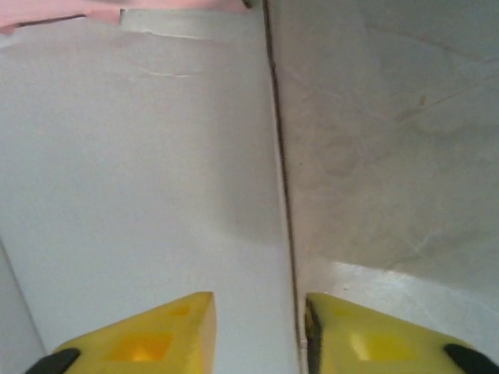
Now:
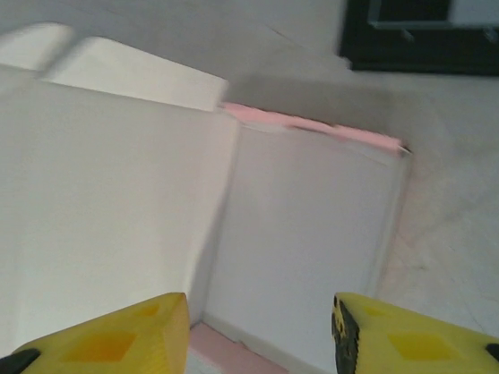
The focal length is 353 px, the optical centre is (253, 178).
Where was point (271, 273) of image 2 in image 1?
[58, 307]
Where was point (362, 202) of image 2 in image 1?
[189, 218]
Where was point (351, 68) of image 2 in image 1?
out of view
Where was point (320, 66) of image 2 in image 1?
out of view
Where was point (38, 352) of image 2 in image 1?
on the gripper
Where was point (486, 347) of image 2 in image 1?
on the gripper
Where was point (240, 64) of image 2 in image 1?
out of view
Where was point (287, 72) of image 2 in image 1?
out of view
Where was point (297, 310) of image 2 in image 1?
hidden
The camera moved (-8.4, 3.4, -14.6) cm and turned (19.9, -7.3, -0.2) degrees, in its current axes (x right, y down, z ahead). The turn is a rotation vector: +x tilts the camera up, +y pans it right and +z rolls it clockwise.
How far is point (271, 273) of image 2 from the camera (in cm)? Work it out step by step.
Match in image 1: (58, 307)
Lens distortion: small
With the camera's turn undone = (58, 307) rotated by (-19.9, 7.3, 0.2) degrees = (79, 457)
Shift in x = 79 - 271 = -192 px
Pixels from centre = 79 - 253 = -174 px
Depth = (focal length * move right - pixels from centre * move ahead) / shift = (353 * (-8.4) - (-174) * (-14.6)) / (-192) = (-2965.2 - 2540.4) / (-192) = -5505.6 / (-192) = 28.7 cm
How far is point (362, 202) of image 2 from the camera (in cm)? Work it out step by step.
Match in image 1: (189, 218)
Lens distortion: small
With the camera's turn undone = (189, 218) rotated by (-19.9, 7.3, 0.2) degrees = (230, 351)
Shift in y = 351 - 202 = 149 px
Pixels from centre = 351 - 178 = 173 px
Depth = (focal length * move down - pixels from centre * move ahead) / shift = (353 * 3.4 - 173 * (-14.6)) / 149 = (1200.2 - (-2525.8)) / 149 = 3726 / 149 = 25.0 cm
